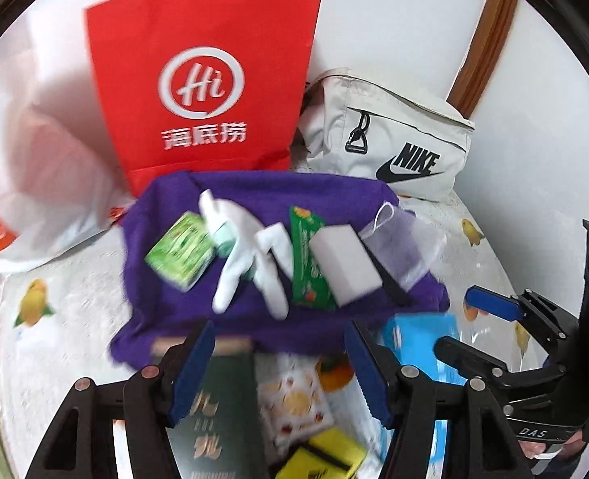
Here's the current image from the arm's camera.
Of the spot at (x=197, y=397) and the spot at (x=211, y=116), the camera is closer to the spot at (x=197, y=397).
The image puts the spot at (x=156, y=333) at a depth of 169 millimeters.
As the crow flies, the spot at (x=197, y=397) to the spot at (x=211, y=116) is 265 millimeters.
